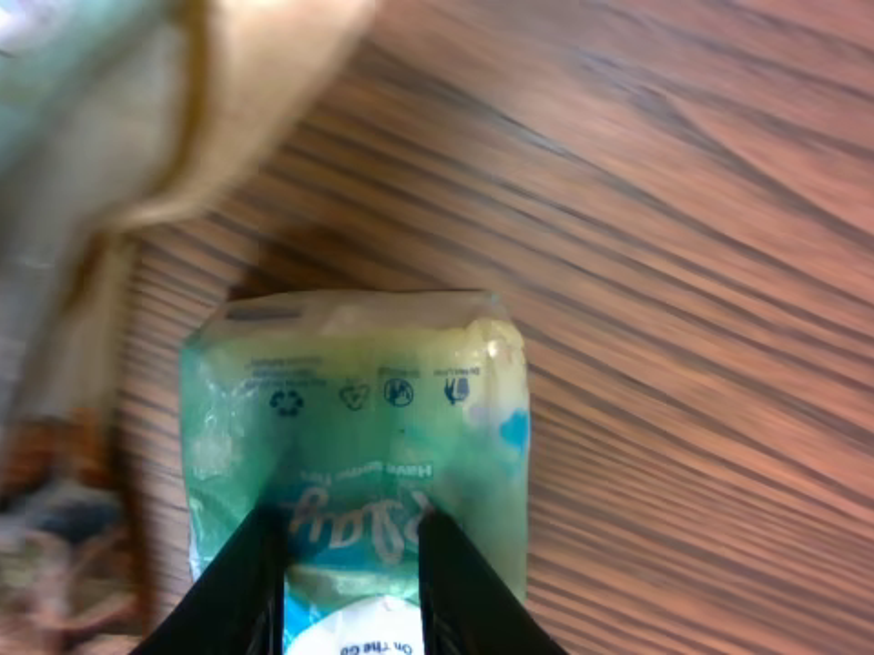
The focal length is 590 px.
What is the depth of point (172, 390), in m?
0.113
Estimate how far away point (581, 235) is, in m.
0.103
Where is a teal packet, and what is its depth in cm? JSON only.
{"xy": [357, 390], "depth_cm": 8.9}
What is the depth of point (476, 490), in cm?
9.1
